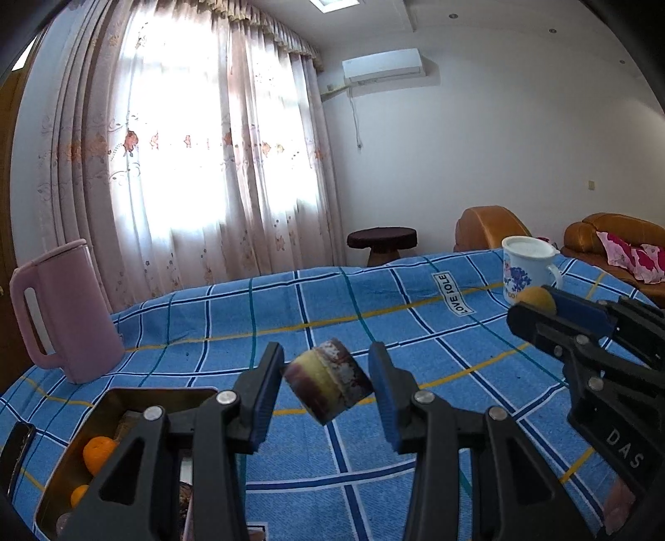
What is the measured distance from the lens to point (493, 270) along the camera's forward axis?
1.275ft

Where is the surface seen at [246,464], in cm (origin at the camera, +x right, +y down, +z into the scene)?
(-6.3, 14.4, 15.9)

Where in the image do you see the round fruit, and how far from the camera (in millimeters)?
(536, 297), 98 millimeters

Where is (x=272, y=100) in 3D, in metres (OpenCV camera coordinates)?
(-0.400, -1.391, 1.519)

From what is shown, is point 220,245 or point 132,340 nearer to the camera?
point 132,340

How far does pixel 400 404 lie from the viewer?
2.90 inches

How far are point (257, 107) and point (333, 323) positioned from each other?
166.5 cm

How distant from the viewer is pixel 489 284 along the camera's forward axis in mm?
375

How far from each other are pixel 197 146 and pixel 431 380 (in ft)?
4.488

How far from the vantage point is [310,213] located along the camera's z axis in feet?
6.831

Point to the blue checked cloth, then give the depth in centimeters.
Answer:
(258,325), 36.7 centimeters

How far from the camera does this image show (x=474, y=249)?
133.0cm

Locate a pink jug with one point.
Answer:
(62,308)

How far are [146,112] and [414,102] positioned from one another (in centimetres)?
224.8

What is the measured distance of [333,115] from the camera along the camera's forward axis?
7.309 ft

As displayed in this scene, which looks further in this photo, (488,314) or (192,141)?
(192,141)

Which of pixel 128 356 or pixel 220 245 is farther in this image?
pixel 220 245

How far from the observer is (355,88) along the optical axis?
6.645 feet

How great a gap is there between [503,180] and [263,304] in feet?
8.128

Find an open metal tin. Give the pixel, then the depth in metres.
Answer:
(125, 400), 0.187 metres

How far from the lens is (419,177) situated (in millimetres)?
2154
